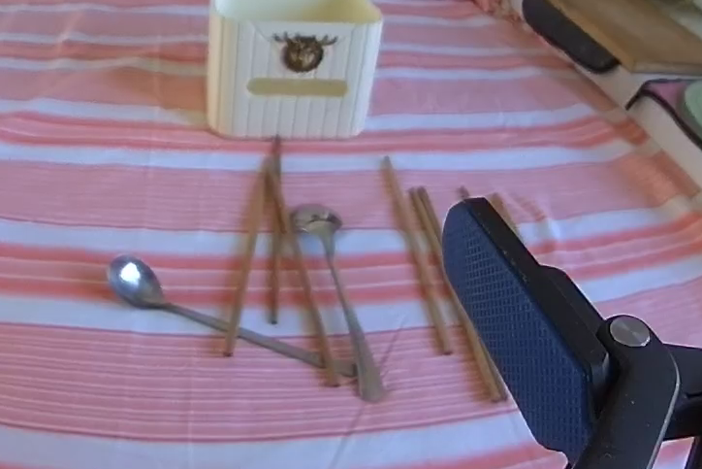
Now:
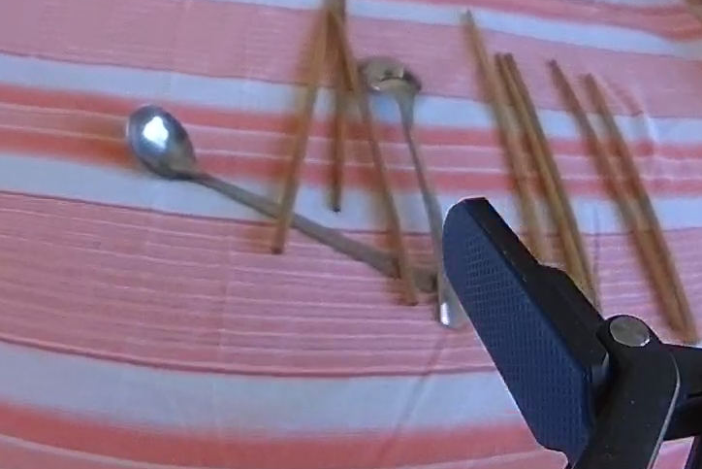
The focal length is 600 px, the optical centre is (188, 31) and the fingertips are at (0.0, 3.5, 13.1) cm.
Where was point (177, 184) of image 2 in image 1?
[150, 312]
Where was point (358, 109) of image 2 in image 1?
[290, 247]
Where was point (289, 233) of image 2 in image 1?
[236, 342]
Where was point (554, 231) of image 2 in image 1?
[457, 323]
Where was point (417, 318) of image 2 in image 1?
[340, 396]
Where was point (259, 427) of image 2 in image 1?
out of view
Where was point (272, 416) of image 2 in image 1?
[232, 468]
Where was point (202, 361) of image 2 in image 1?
[177, 434]
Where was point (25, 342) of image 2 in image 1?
[40, 427]
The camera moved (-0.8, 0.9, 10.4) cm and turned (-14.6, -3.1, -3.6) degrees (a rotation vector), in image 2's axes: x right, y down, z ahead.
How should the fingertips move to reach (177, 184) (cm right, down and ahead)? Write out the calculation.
Same point in image 1: (150, 312)
Lens distortion: too large to triangulate
Depth by eye ≈ 30.0 cm
Right of the camera ≈ -0.5 cm
Down from the camera ≈ 7.9 cm
From the fingertips = (right, down, depth) - fingertips = (-0.5, 7.9, 30.0) - (0.0, 3.5, 13.1) = (-0.5, 4.4, 16.9) cm
Between the fingers? no
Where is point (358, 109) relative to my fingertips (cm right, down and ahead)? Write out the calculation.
Same point in image 1: (290, 247)
Lens distortion: small
Without the rotation = (290, 247) rotated by (14.6, 3.1, 3.6) degrees = (309, 93)
Disparity in x = 309 - 358 = -49 px
Pixels from centre = 309 - 188 = 121 px
Depth = (focal length × move right - pixels from centre × move ahead) / disparity = (600 × (-0.8) - 121 × 10.4) / (-49) = (-480 - 1258.4) / (-49) = -1738.4 / (-49) = 35.5 cm
Right of the camera ≈ 10.4 cm
Down from the camera ≈ 4.8 cm
From the fingertips = (right, down, depth) - fingertips = (10.4, 4.8, 35.5) - (0.0, 3.5, 13.1) = (10.4, 1.3, 22.4) cm
Between the fingers? no
